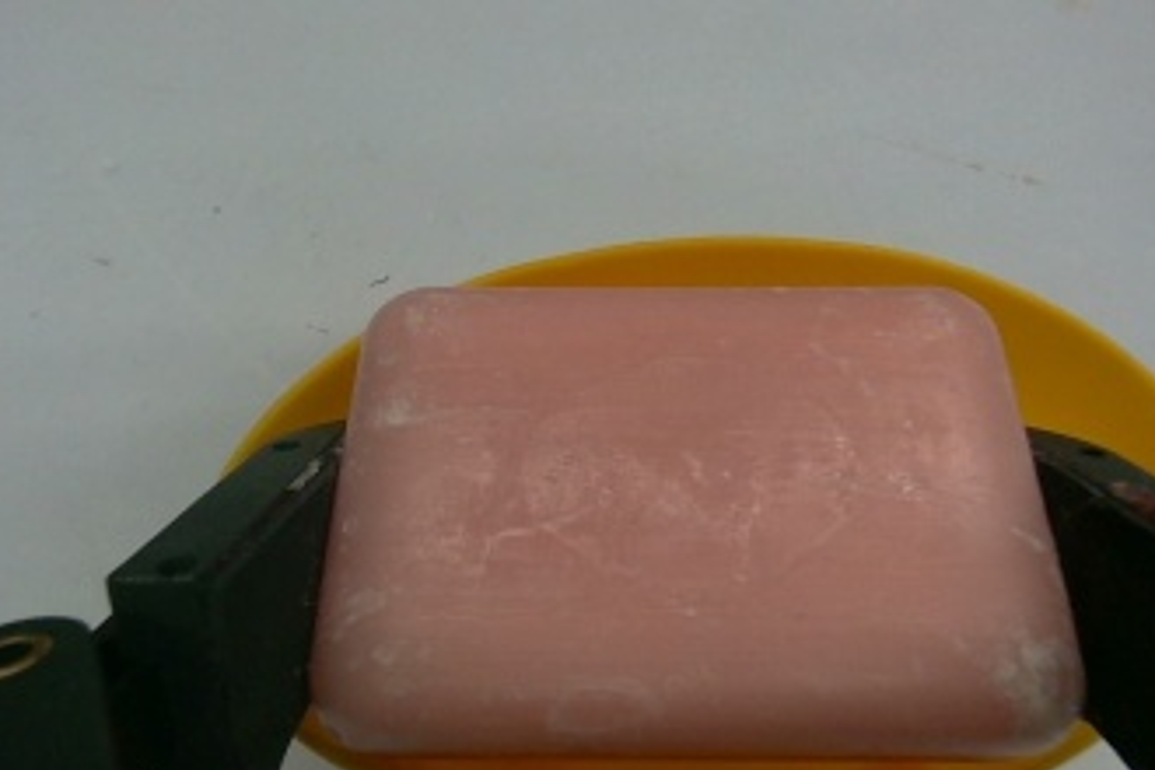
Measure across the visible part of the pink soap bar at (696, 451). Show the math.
Actual size ≈ 4.3 cm
Edges: (696, 288), (696, 754)
Size in pixels = 754 − 288 = 466 px
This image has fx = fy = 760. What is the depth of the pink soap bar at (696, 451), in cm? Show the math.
Depth = focal length × actual size ÷ size in pixels = 760 × 4.3 ÷ 466 = 7.0 cm
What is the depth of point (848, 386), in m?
0.072
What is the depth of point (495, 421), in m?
0.071
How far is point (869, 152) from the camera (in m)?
0.190
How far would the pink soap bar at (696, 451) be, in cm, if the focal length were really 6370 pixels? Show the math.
Depth = focal length × actual size ÷ size in pixels = 6370 × 4.3 ÷ 466 = 58.8 cm
